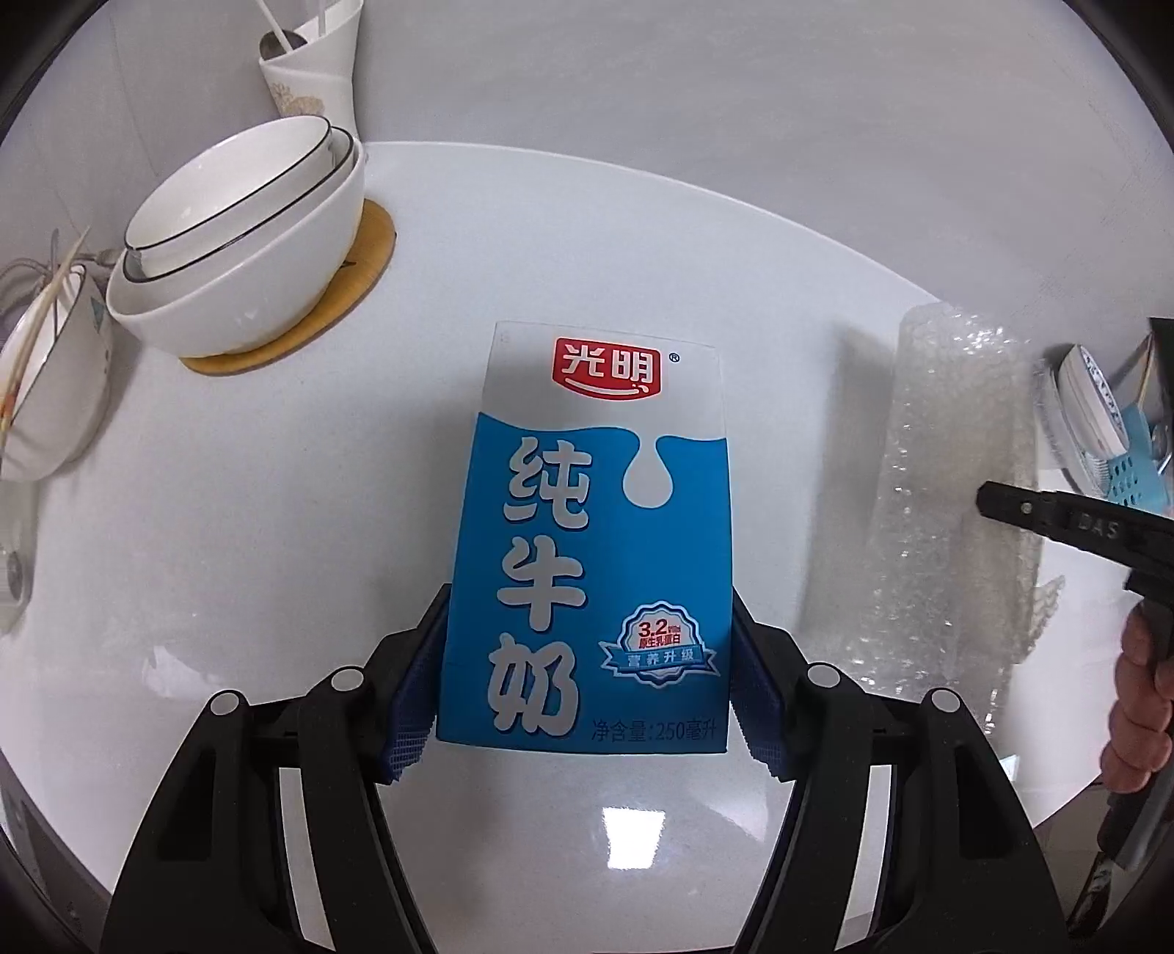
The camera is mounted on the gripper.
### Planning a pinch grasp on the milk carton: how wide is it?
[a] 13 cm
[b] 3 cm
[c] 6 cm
[c]

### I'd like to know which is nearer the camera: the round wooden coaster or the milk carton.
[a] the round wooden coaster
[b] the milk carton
[b]

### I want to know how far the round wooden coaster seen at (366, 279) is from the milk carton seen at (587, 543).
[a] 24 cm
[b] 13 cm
[a]

